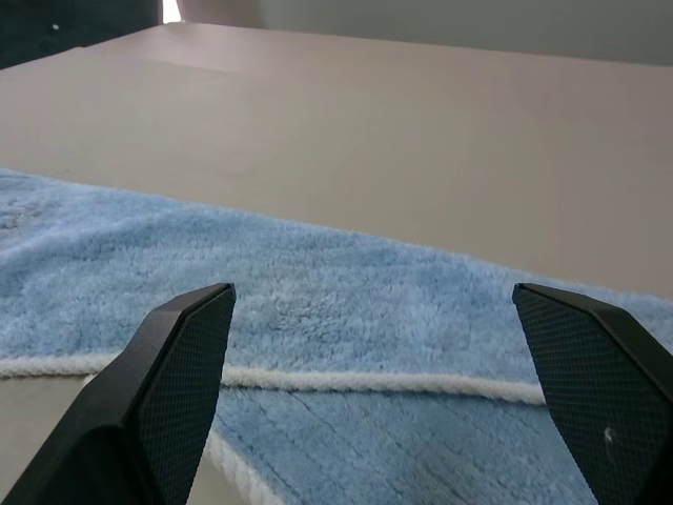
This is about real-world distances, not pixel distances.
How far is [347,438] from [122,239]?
0.549ft

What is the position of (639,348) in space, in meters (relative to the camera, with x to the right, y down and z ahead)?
(0.050, 0.016, 0.066)

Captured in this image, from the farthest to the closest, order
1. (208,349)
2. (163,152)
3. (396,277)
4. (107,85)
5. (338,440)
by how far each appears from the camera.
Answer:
(107,85) > (163,152) > (396,277) > (338,440) > (208,349)

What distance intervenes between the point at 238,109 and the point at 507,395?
340mm

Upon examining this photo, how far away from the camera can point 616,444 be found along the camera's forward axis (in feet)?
0.220

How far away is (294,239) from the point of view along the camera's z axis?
22.3 cm

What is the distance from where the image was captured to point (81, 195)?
10.76 inches

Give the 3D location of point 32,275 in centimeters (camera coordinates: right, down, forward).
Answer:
(-15.5, 1.2, 21.2)

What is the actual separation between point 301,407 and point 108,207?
0.620 feet

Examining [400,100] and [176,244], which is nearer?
[176,244]

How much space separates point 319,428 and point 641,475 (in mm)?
100

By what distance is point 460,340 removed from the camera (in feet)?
0.552

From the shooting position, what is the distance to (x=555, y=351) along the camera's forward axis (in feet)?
0.283

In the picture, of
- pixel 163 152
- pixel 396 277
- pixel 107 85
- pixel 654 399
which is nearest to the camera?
pixel 654 399

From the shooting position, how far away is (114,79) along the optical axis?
496mm

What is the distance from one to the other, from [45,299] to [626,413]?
0.754 ft

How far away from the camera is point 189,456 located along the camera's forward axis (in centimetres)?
7.2

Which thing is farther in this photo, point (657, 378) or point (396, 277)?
point (396, 277)

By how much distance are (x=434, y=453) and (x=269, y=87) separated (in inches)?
15.56

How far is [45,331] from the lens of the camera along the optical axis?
18.5cm

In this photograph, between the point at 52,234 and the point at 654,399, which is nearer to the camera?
the point at 654,399

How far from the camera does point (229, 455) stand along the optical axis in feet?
0.461

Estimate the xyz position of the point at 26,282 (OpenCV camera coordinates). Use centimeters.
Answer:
(-15.5, 1.5, 20.9)
